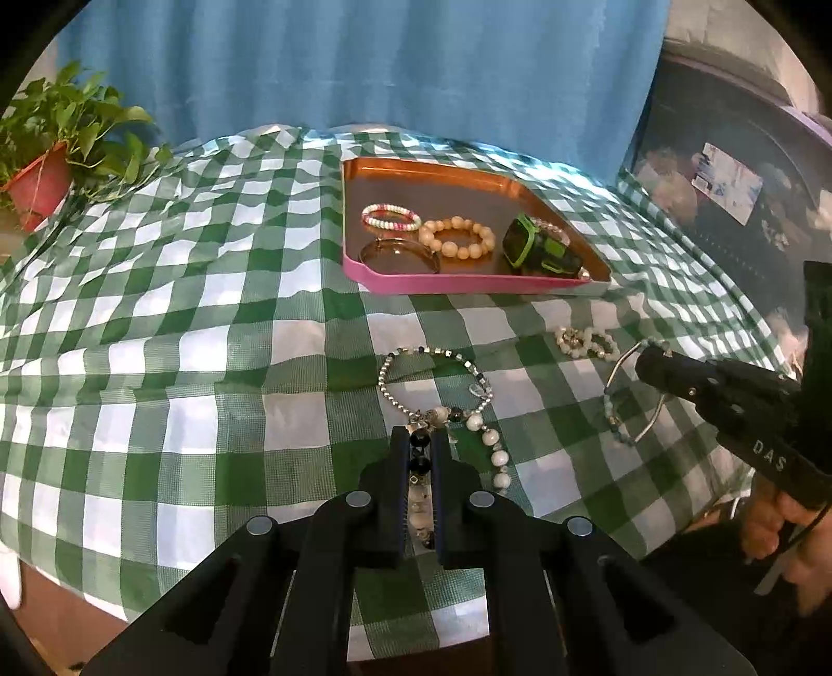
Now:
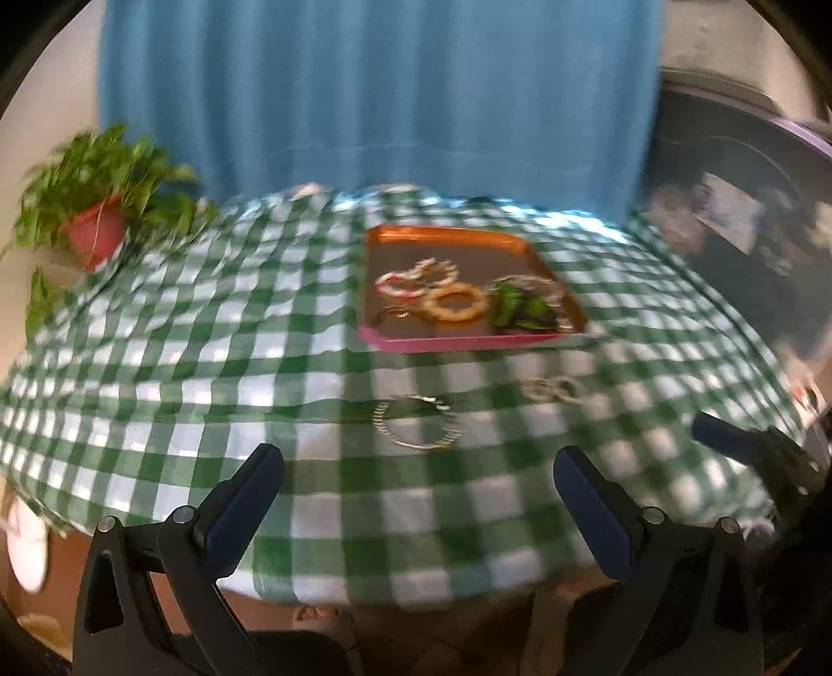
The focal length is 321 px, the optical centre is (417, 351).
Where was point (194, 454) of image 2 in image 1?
[124, 448]
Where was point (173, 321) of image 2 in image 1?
[108, 272]
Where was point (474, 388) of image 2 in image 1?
[496, 339]
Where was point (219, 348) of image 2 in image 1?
[158, 297]
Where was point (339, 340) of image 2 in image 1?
[317, 278]
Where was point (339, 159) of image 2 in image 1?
[311, 94]
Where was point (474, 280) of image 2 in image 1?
[472, 218]
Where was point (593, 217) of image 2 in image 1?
[581, 174]
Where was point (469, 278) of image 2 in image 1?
[467, 216]
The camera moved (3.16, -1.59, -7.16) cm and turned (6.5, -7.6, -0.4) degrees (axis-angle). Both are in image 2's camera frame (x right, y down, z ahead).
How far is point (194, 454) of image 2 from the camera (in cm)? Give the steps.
In image 1: (124, 448)
Lens distortion: too large to triangulate
Estimated depth ~ 19.6 cm
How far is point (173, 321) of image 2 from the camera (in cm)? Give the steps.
In image 1: (108, 272)
Lens distortion: too large to triangulate
Estimated depth ~ 29.6 cm
